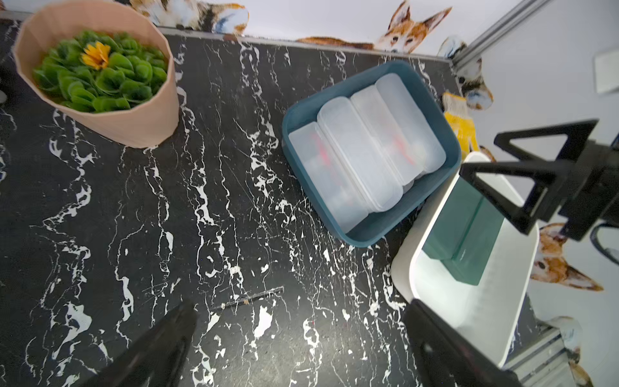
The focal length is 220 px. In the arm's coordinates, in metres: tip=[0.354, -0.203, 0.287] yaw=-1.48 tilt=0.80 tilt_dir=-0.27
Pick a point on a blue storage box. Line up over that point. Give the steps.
Blue storage box: pixel (375, 226)
Spot straight below the gripper: (244, 268)
Gap right in the image ≈ 0.213 m
Gap up in the image ≈ 0.062 m
Image right, in the arm's axes = (cos(yaw), sin(yaw)) = (cos(-1.48), sin(-1.48)) = (0.091, -0.996)
Image up, in the arm's axes = (-sin(yaw), cos(yaw)) = (0.996, 0.091)
Move = gap right × image right + gap up × image up = 0.213 × (0.091, -0.996) + 0.062 × (0.996, 0.091) = (0.081, -0.207) m
Target = tip + move = (0.354, -0.203) + (0.081, -0.207) = (0.435, -0.410) m
Length of the move = √(0.081² + (-0.207)²) = 0.222 m
Lined up before moving (within 0.02 m)? 0.222 ≥ 0.02, so no
